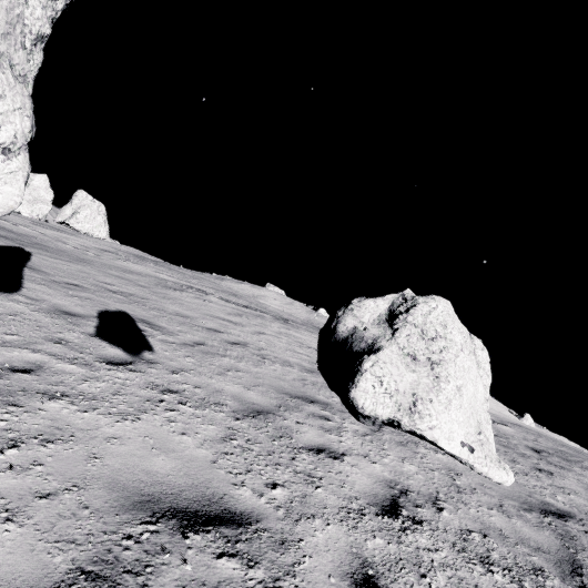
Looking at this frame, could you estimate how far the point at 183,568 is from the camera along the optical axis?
8.06 ft

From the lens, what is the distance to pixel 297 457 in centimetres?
462

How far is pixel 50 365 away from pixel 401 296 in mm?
4559

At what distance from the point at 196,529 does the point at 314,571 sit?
3.18 feet

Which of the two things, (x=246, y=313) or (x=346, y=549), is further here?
(x=246, y=313)

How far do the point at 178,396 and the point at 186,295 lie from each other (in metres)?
10.1

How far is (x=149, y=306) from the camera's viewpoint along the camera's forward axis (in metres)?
10.1

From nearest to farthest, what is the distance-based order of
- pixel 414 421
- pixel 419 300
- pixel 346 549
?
1. pixel 414 421
2. pixel 419 300
3. pixel 346 549

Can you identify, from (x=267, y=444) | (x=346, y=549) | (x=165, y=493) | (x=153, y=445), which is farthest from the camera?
(x=267, y=444)

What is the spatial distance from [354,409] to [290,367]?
760cm

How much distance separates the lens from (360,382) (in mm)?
1482

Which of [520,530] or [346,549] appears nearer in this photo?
[346,549]

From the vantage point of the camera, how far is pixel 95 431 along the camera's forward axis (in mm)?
3496

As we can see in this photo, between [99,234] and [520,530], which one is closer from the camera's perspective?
[520,530]

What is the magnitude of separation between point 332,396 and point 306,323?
16713mm

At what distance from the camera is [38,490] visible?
101 inches

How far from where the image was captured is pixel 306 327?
2019 cm

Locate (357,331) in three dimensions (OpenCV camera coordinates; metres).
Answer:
(0.30, 0.17, 1.74)

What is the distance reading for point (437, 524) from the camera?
438 centimetres

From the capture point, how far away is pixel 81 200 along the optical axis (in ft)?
168

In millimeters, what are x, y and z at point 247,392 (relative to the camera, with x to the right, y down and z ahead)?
(-809, 1668, 6184)

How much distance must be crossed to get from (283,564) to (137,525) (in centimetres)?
115

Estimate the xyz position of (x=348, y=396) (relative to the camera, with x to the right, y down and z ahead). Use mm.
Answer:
(218, 412, 1491)
